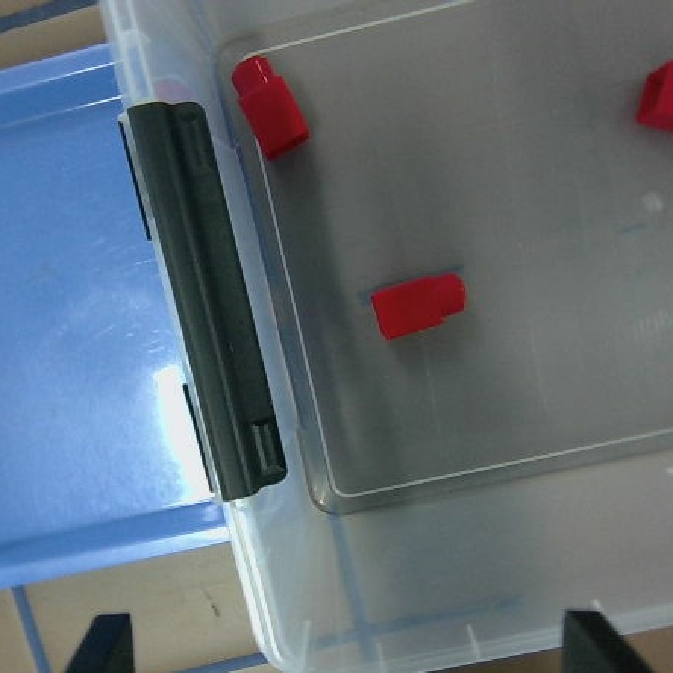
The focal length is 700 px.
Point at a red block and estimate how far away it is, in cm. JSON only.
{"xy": [413, 306], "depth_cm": 44.4}
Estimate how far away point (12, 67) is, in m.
0.445
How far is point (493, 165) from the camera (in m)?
0.465
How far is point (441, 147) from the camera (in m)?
0.465
